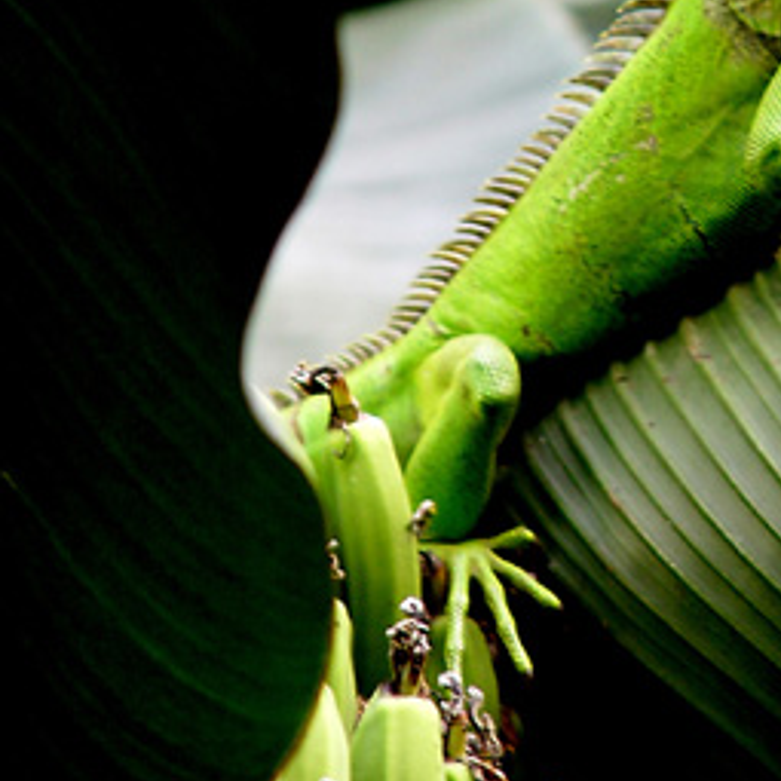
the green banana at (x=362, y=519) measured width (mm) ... 30
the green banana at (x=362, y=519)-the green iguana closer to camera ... green banana
